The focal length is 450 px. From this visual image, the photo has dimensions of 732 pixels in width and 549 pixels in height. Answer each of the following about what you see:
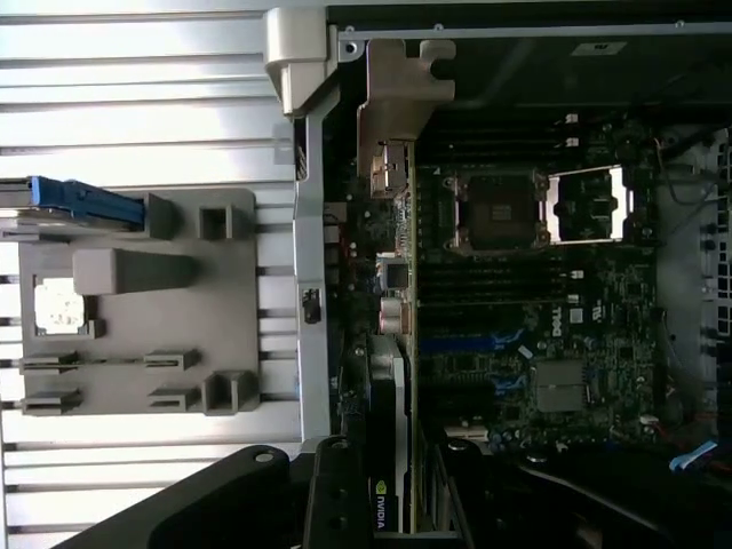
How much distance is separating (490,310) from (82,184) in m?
0.331

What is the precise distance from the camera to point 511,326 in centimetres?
40.6

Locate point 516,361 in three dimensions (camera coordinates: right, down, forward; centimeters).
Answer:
(13.8, 7.4, 40.8)

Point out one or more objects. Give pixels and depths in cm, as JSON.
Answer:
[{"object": "gpu", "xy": [390, 379], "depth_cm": 14.1}]

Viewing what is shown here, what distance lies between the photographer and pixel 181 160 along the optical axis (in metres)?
0.418

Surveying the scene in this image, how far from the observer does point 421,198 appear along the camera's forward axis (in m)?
0.396

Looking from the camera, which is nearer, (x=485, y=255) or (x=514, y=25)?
(x=514, y=25)

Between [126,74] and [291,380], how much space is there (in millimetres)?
324

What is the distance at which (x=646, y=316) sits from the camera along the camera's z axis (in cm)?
40.9

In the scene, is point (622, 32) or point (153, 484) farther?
point (153, 484)

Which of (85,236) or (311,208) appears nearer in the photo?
(311,208)

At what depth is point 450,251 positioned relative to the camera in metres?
0.403

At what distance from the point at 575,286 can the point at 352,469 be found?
0.365 meters

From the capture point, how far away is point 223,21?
412 mm

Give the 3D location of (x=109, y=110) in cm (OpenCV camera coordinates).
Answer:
(-23.9, -15.9, 41.7)

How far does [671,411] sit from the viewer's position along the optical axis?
409mm

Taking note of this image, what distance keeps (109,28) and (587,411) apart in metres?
0.567

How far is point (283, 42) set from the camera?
0.250m
